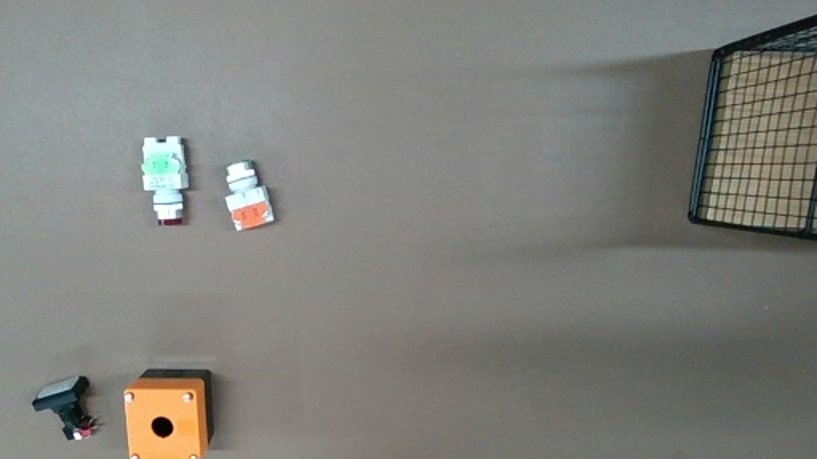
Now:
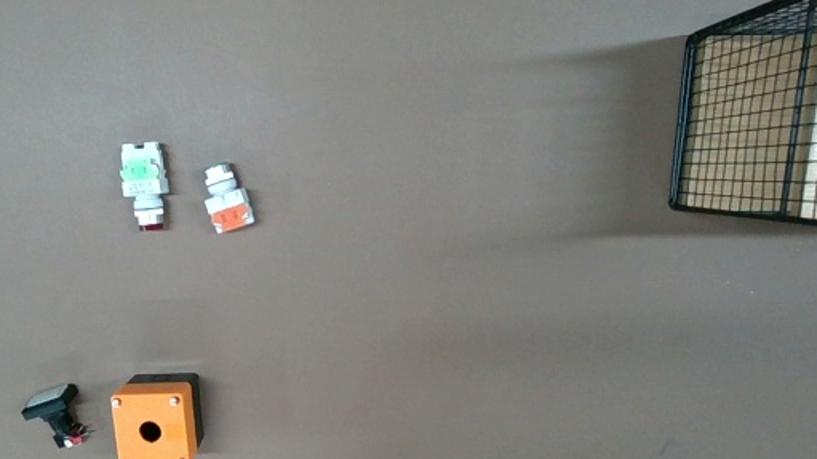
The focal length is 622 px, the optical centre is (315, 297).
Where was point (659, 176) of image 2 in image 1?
[679, 189]
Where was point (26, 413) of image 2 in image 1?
[36, 404]
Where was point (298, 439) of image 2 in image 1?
[308, 438]
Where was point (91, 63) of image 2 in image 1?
[116, 55]
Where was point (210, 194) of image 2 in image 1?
[231, 191]
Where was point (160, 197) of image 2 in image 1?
[180, 192]
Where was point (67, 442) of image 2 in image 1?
[77, 434]
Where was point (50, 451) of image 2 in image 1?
[59, 444]
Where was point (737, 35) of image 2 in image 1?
[767, 52]
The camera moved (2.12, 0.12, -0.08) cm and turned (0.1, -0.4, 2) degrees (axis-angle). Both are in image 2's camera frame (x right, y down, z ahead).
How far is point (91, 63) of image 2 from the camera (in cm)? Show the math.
In image 1: (116, 55)
Lens distortion: small
Corrected for the turn = (116, 55) rotated by (-0.1, 0.4, -2) degrees = (113, 64)
Shift in x = 113 - 91 = 22 px
Pixels from centre = 113 - 315 = -202 px
Depth = (focal length × move right - pixels from centre × move ahead) / shift = (622 × 2.12 - (-202) × (-0.08)) / 22 = (1318.64 - 16.16) / 22 = 1302.48 / 22 = 59.2 cm
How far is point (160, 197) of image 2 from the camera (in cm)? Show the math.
In image 1: (180, 192)
Lens distortion: small
Corrected for the turn = (180, 192) rotated by (-0.1, 0.4, -2) degrees = (181, 198)
Shift in x = 181 - 160 = 21 px
Pixels from centre = 181 - 315 = -134 px
Depth = (focal length × move right - pixels from centre × move ahead) / shift = (622 × 2.12 - (-134) × (-0.08)) / 21 = (1318.64 - 10.72) / 21 = 1307.92 / 21 = 62.3 cm
